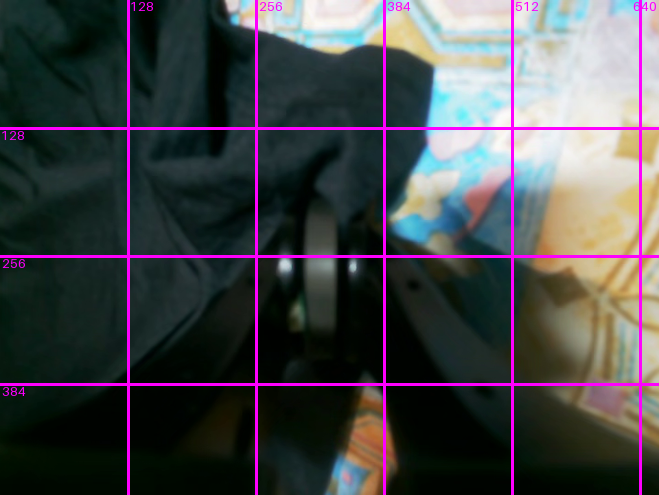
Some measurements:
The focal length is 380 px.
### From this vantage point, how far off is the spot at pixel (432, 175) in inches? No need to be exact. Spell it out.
four inches

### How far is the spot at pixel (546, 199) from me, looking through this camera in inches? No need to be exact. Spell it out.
three inches

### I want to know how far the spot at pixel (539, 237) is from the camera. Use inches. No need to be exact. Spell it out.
three inches

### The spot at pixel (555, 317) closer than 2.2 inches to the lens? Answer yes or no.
no

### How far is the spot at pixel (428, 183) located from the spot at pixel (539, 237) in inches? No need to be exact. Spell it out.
one inch

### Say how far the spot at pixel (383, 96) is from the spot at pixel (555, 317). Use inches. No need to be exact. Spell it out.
three inches

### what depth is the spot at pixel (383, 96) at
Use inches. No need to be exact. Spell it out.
four inches

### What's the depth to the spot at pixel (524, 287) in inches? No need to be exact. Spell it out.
four inches

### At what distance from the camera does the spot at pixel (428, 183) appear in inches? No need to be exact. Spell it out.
four inches

